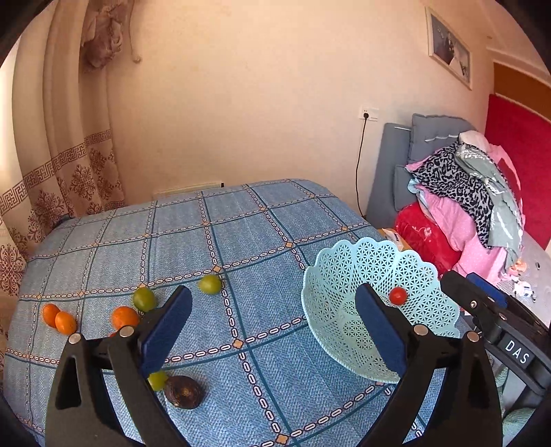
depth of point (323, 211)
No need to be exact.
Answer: Roughly 46 cm.
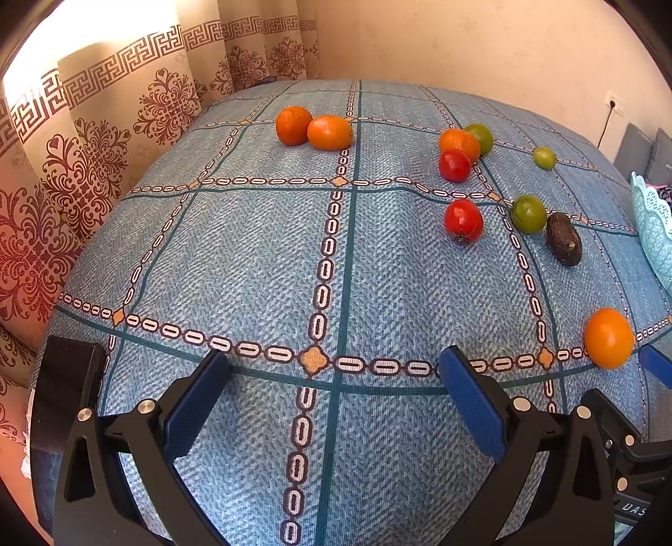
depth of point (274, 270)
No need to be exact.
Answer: Roughly 14 cm.
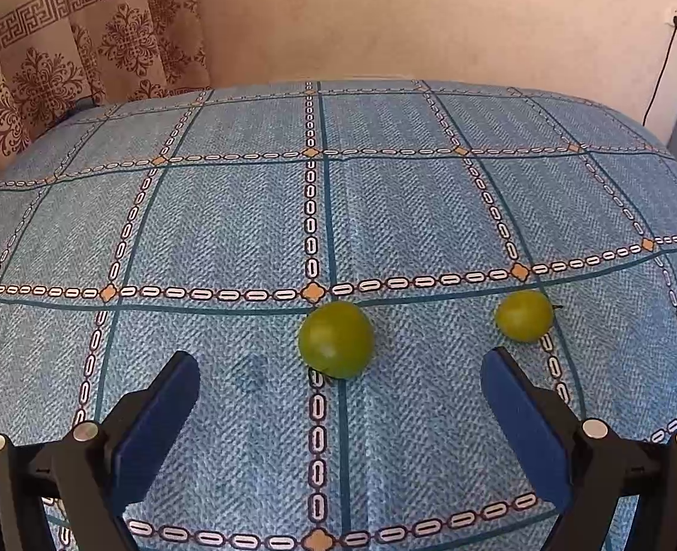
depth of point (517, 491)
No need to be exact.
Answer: Roughly 14 cm.
